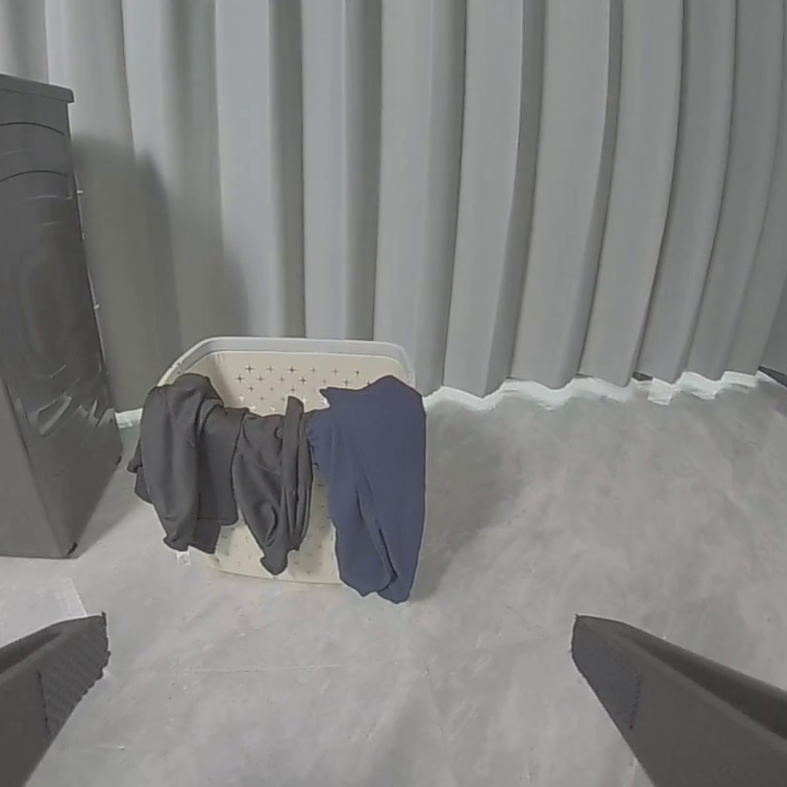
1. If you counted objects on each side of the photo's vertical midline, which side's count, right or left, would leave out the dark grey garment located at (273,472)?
right
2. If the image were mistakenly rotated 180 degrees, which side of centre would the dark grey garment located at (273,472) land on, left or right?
right
